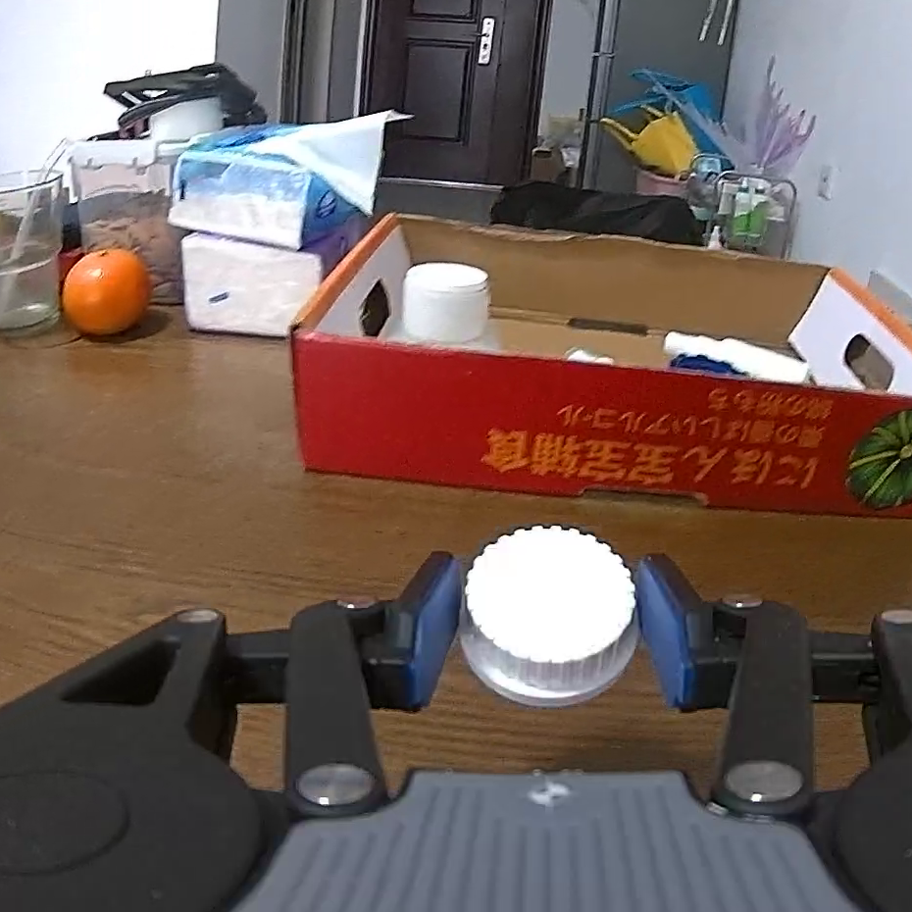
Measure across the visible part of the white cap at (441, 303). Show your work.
Actual span ≈ 4.3 cm
Edge pixels: (403, 303), (488, 303)
Apparent span = 488 - 403 = 85 px
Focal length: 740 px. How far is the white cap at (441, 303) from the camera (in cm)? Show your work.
Distance = focal length · actual span / apparent span = 740 · 4.3 / 85 = 37.4 cm
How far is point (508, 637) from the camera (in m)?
0.124
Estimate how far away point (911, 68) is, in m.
1.336
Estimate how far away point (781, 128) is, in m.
2.119
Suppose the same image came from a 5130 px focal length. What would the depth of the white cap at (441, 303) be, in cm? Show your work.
Distance = focal length · actual span / apparent span = 5130 · 4.3 / 85 = 259.5 cm
